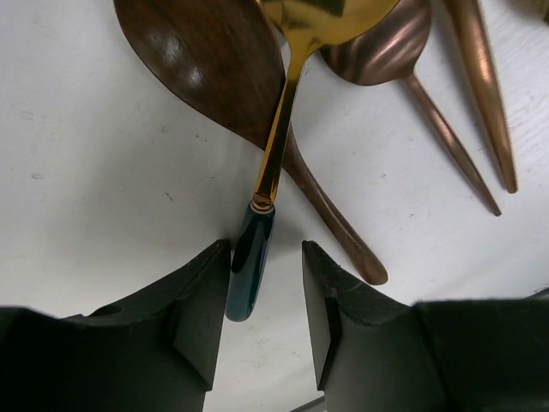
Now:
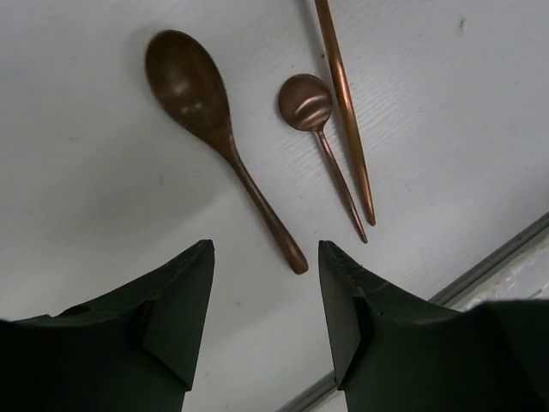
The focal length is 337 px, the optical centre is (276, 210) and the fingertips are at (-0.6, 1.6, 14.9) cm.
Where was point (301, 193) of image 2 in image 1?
[383, 171]
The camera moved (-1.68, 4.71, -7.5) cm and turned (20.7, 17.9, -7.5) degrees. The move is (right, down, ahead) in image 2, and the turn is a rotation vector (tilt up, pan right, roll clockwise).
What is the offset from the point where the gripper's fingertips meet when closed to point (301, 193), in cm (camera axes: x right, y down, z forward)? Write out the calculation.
Match in image 1: (383, 171)
Lens distortion: small
Corrected for the turn = (383, 171) rotated by (-20.7, -17.9, 7.5) degrees = (271, 302)
Disparity in y = 302 − 193 = 109 px
Pixels from centre = 302 − 210 = 92 px
Depth = (focal length × move down − pixels from centre × move ahead) ÷ disparity = (337 × 4.71 − 92 × (-7.5)) ÷ 109 = (1587.27 − (-690)) ÷ 109 = 2277.27 ÷ 109 = 20.9 cm
Right of the camera = (x − centre x) × depth ÷ focal length = (301 − 276) × 20.9 ÷ 337 = 1.6 cm
Down from the camera = (y − centre y) × depth ÷ focal length = (193 − 210) × 20.9 ÷ 337 = -1.1 cm
From the fingertips = (right, down, depth) − fingertips = (1.6, -1.1, 20.9) − (-0.6, 1.6, 14.9) = (2.2, -2.7, 6.0) cm
If I closed now, would that point be between the fingertips? no
